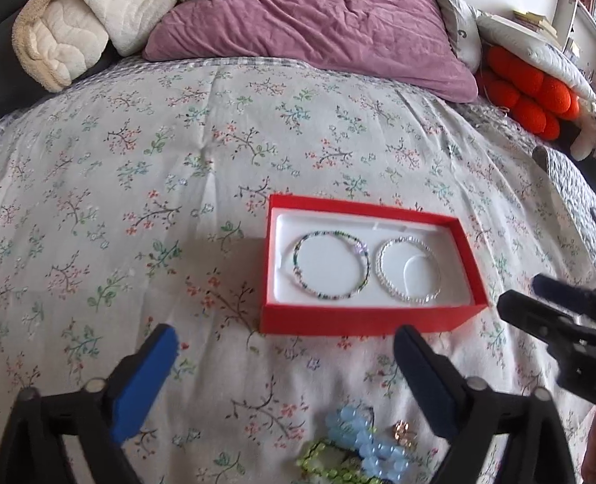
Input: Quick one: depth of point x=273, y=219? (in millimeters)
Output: 212 mm
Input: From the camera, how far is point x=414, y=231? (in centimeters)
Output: 23.3 cm
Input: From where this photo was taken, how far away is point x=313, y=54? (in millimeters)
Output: 476 mm
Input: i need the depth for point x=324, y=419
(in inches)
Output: 6.5 in
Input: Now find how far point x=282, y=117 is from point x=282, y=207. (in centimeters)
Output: 17.3 cm
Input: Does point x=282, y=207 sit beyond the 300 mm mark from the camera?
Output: no
